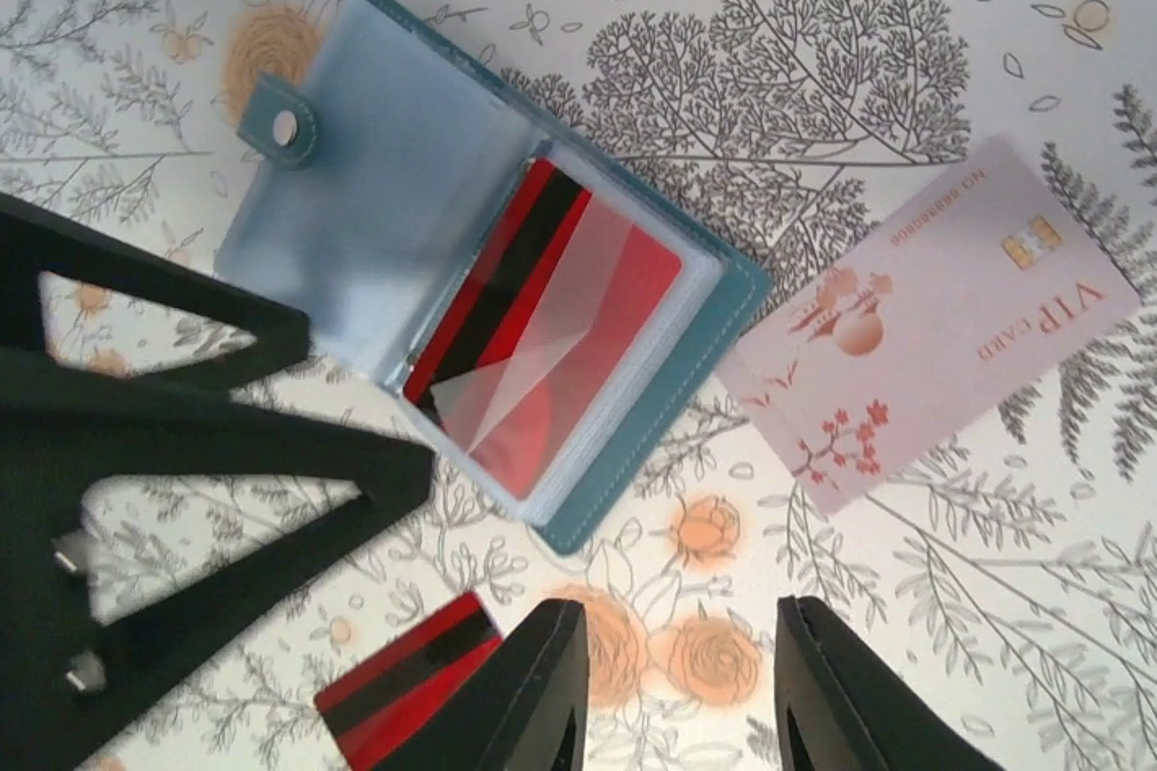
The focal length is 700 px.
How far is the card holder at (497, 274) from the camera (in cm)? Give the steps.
True size ≈ 15.9 cm
Edge pixels: (248, 105), (671, 419)
Size in the image = sqrt((671 - 248)^2 + (419 - 105)^2) = 527 px
Depth = focal length * true size / size in the image = 700 * 15.9 / 527 = 21.1 cm
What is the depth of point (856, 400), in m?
0.186
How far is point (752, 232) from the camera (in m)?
0.193
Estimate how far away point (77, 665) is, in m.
0.104
